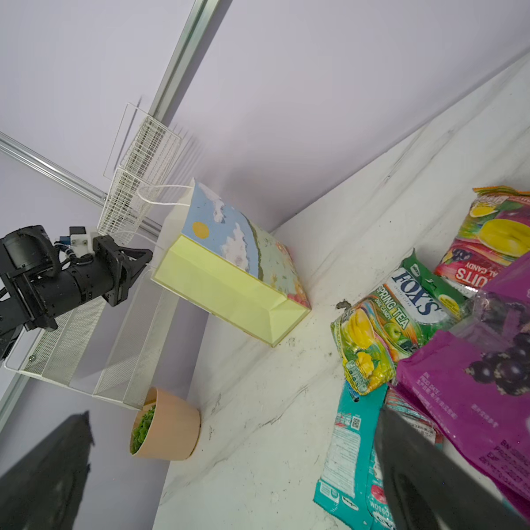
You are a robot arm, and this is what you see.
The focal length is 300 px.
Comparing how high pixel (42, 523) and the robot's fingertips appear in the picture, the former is lower.
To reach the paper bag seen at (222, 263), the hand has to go left.
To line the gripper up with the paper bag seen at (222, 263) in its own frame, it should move 1.3 cm to the left and 13.9 cm down.
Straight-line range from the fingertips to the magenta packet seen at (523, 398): 22.1 cm.
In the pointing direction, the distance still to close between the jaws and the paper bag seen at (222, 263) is 37.2 cm.
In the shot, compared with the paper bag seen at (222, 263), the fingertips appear lower.
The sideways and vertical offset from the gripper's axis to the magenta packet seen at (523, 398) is 19.3 cm to the right and 7.7 cm down.
